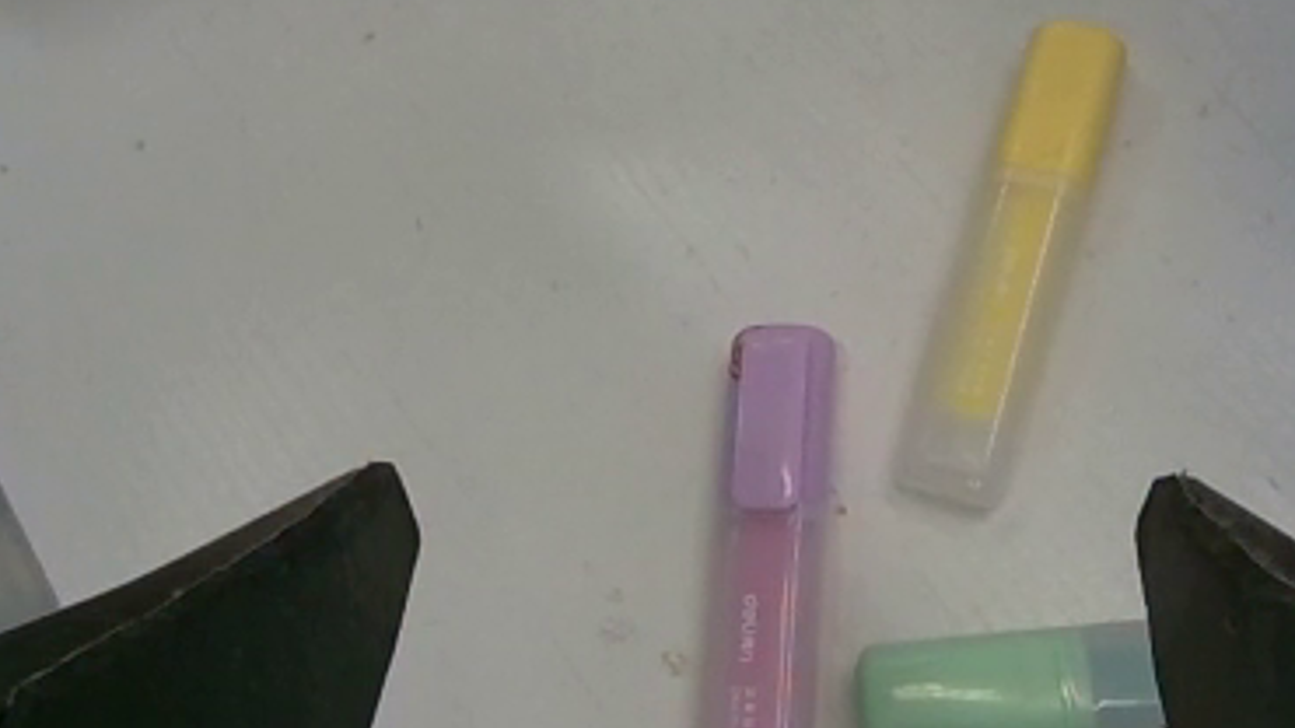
Q1. Is the yellow highlighter at (1020, 250) slimmer than 0.01 m? Format: JSON
A1. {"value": false}

Q2. Which horizontal direction in the frame leads the pink highlighter at (764, 649) to the yellow highlighter at (1020, 250)? Format: JSON
A2. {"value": "right"}

Q3. The yellow highlighter at (1020, 250) won't move. To reach it, does the green highlighter at (1058, 687) go up or down in the image? Format: JSON
A3. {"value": "up"}

Q4. The pink highlighter at (764, 649) stays where it is. Does the yellow highlighter at (1020, 250) need to move up or down in the image to get there? Format: JSON
A4. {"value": "down"}

Q5. Which horizontal direction in the frame leads the pink highlighter at (764, 649) to the green highlighter at (1058, 687)? Format: JSON
A5. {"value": "right"}

